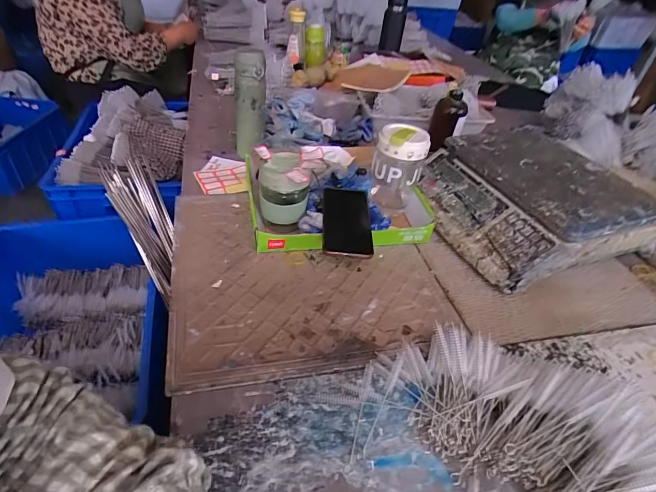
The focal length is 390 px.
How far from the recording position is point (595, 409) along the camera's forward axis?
402 millimetres

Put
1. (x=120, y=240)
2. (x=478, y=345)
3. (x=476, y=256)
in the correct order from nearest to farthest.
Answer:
(x=478, y=345) → (x=476, y=256) → (x=120, y=240)

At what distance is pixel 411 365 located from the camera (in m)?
0.478

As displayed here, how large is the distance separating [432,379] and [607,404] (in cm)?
16.6

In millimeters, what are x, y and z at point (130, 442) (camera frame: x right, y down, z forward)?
(-153, 152, 293)

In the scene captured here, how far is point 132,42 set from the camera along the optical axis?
1.257m

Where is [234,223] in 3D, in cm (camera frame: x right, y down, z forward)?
(-16.2, -3.8, 67.5)

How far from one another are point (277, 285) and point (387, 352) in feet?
0.602

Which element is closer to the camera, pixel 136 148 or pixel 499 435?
pixel 499 435

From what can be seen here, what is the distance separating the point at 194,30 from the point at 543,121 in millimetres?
1217

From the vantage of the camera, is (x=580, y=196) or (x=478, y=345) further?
(x=580, y=196)

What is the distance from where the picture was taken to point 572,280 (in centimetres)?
64.1

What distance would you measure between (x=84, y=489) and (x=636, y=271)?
32.22 inches

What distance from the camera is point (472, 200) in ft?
2.213

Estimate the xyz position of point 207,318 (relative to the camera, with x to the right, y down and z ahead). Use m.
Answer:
(-0.162, 0.098, 0.517)

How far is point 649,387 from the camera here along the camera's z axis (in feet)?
1.683

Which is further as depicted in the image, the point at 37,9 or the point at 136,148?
the point at 37,9

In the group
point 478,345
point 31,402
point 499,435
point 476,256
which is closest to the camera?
point 31,402

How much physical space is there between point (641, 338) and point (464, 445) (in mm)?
339

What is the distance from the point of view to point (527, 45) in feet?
5.499

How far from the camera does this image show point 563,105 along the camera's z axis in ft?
3.378

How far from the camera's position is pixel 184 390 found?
0.438 meters

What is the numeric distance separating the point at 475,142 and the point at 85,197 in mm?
913
